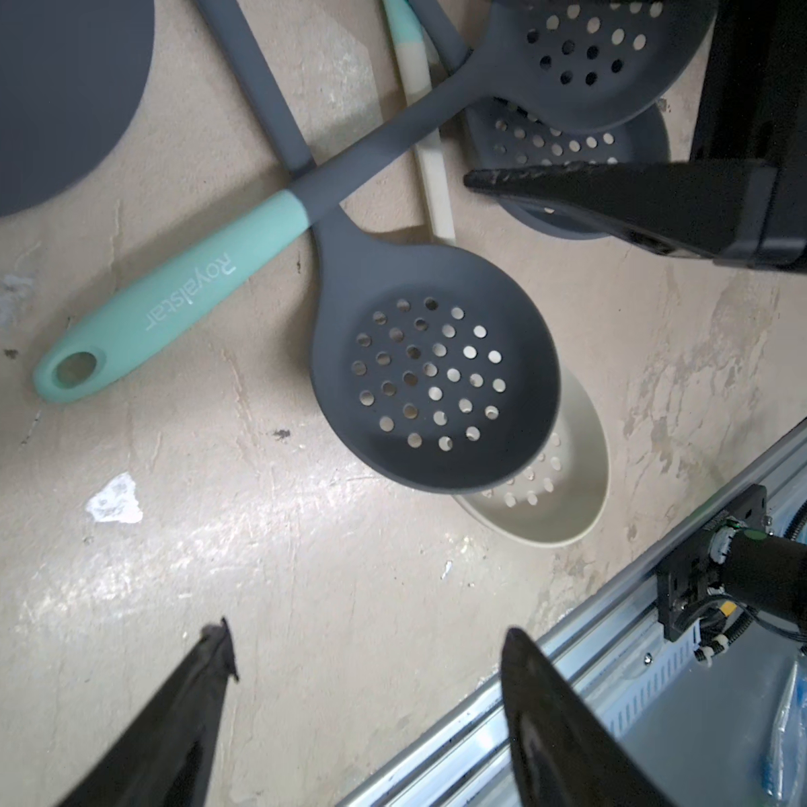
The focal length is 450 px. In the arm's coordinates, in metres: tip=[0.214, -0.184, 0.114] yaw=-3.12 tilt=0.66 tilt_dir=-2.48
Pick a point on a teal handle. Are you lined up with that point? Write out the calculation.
Teal handle: at (144, 317)
Where the gripper would land if lowered straight down: (234, 507)
Error right in the picture: about -0.031 m
Error up in the picture: about 0.068 m
Picture right, in the arm's axes = (cos(yaw), sin(yaw)) = (cos(-3.12), sin(-3.12)) = (-1.000, -0.022)
Picture up, in the arm's axes = (-sin(yaw), cos(yaw)) = (0.022, -1.000)
Move = error right * picture right + error up * picture up = -0.031 * (-1.000, -0.022) + 0.068 * (0.022, -1.000) = (0.032, -0.067) m
Target = tip + move = (0.214, -0.184) + (0.032, -0.067) = (0.246, -0.251) m
Distance to move = sqrt(0.032^2 + (-0.067)^2) = 0.074 m
Lined up (within 0.02 m)? 0.074 >= 0.02, so no
